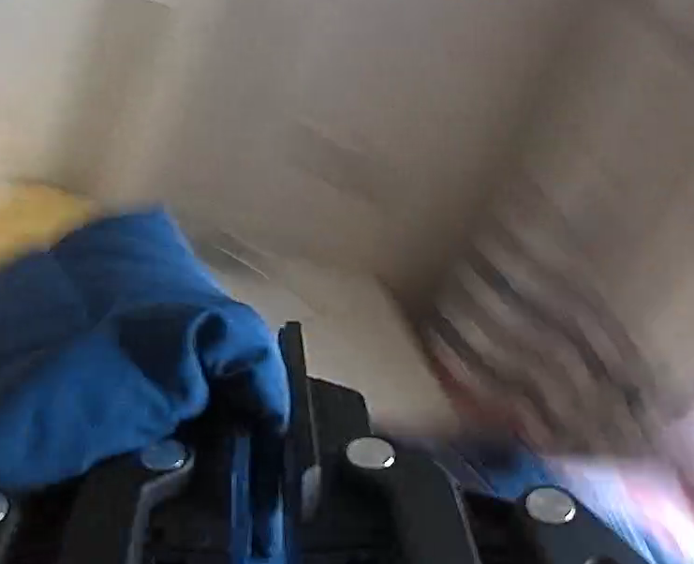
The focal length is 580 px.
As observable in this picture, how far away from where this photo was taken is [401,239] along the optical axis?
3.796ft

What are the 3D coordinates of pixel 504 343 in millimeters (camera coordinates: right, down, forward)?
(256, 103, 915)

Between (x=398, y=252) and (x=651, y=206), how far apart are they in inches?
20.45

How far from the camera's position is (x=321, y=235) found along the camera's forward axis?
3.620 feet

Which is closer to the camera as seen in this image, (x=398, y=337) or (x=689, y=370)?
(x=689, y=370)

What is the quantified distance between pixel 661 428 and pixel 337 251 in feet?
2.306

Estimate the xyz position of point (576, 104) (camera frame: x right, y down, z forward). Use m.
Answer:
(0.389, -0.278, 0.876)

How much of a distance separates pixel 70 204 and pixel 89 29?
292mm

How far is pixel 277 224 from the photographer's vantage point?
3.493ft

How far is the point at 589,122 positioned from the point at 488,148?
0.278 m

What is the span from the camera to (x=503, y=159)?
44.20 inches

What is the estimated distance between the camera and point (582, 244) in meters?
0.870

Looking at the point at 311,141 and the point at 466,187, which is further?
the point at 466,187

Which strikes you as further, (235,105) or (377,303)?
(377,303)

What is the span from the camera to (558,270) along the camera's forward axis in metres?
0.886

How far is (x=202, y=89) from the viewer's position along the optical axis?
35.59 inches

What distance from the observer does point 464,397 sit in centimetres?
93.1

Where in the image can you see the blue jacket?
(119,361)
